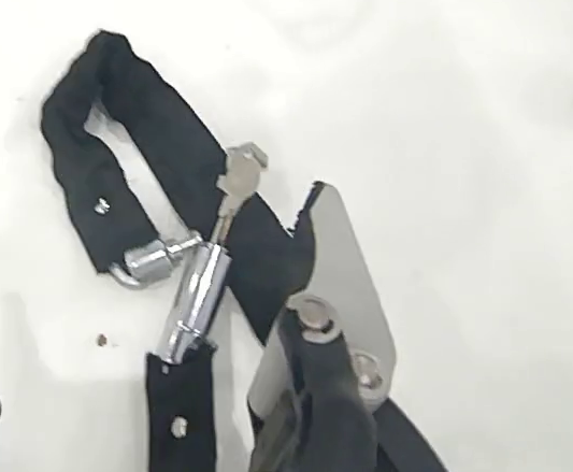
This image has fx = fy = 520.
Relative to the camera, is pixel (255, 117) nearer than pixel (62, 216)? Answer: no
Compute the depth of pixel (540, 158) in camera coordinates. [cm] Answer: Its depth is about 29.2 cm.
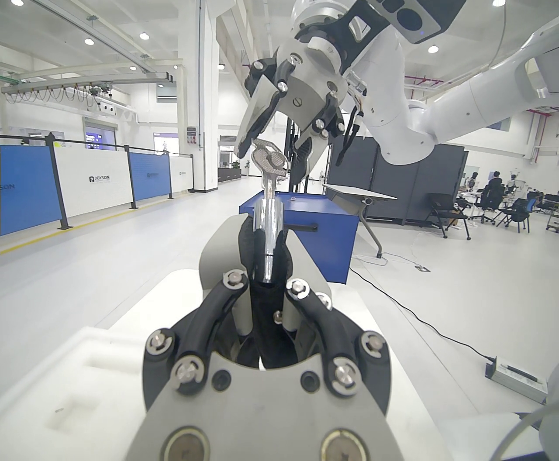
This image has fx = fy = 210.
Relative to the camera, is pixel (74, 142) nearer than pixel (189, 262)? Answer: no
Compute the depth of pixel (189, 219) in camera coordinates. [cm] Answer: Its depth is about 355.4 cm.
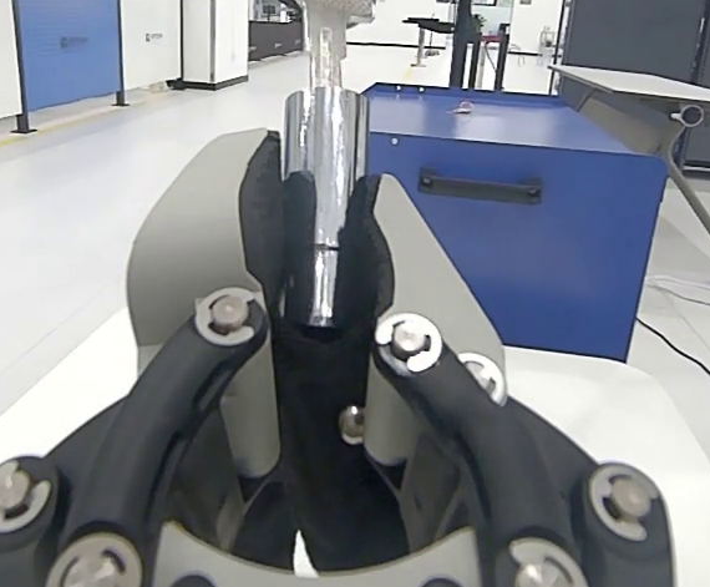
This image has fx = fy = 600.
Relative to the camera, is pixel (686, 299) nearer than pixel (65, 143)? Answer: yes
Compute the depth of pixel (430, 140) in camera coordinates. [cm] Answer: Its depth is about 69.1 cm.
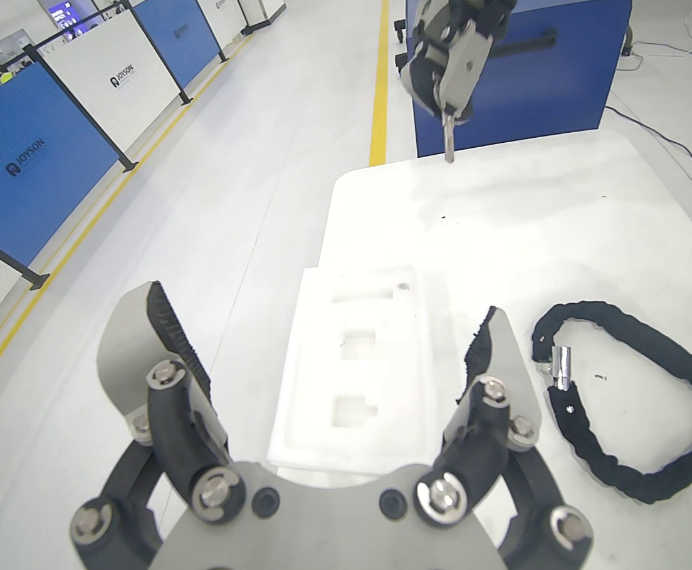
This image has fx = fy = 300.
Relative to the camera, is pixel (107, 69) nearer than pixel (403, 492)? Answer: no
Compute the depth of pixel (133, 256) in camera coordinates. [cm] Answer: Its depth is about 194.4 cm.
